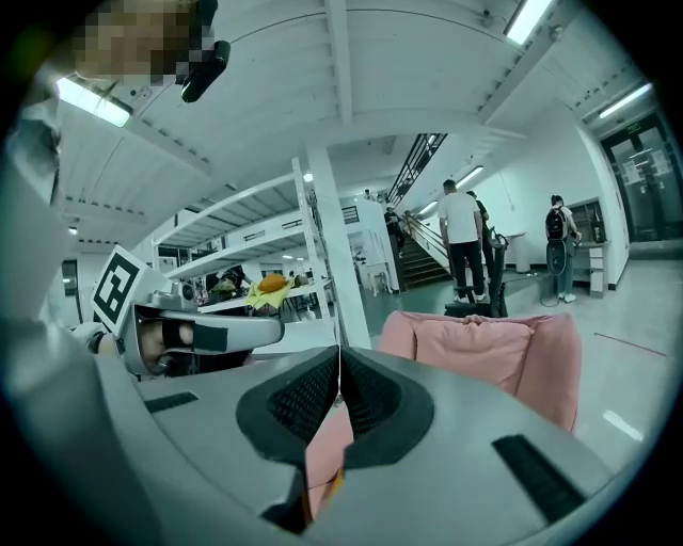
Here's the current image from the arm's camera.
| the spot at pixel (447, 186) z-depth | 6.0 feet |
| foreground pick, the spot at pixel (444, 219) vs the spot at pixel (282, 134) | the spot at pixel (282, 134) |
| depth of the spot at pixel (453, 201) | 5.8 feet |
| spatial distance the spot at pixel (358, 300) to the spot at pixel (470, 165) | 13.9 feet |
| more distant: the spot at pixel (470, 165) or the spot at pixel (460, 188) | the spot at pixel (460, 188) |
